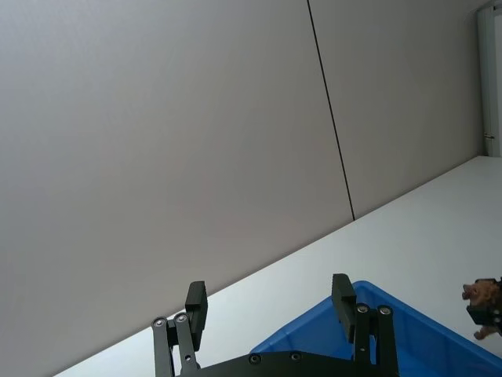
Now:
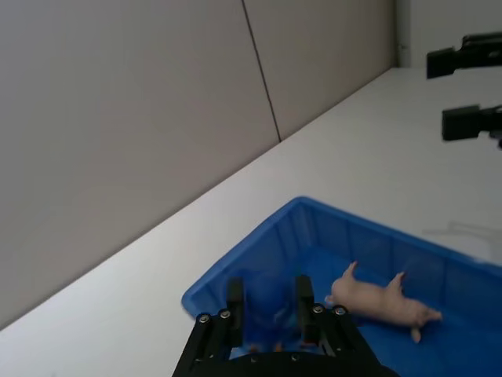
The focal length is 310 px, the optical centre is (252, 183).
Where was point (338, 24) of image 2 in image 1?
[419, 116]
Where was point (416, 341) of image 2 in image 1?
out of view
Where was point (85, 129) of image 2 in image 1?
[191, 197]
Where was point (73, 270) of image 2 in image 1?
[161, 309]
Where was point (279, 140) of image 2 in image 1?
[353, 218]
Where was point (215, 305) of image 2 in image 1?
hidden
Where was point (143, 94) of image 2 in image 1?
[239, 172]
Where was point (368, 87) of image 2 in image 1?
[450, 174]
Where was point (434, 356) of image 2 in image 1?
out of view
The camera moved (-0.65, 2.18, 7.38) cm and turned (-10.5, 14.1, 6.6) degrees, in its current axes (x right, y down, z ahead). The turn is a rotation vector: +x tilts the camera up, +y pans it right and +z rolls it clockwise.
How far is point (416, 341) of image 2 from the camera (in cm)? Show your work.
In image 1: out of view, so can't triangulate
Estimated depth ≈ 26.0 cm
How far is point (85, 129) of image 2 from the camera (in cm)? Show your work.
In image 1: (191, 197)
Lens distortion: small
Corrected for the turn = (191, 197) rotated by (10.5, -14.1, -6.6) degrees = (104, 151)
Disparity in y = 151 − 129 = 22 px
Pixels from centre = 151 − 183 = -32 px
Depth = (focal length × move down − pixels from centre × move ahead) ÷ disparity = (310 × 2.18 − (-32) × 7.38) ÷ 22 = (675.8 − (-236.16)) ÷ 22 = 911.96 ÷ 22 = 41.5 cm
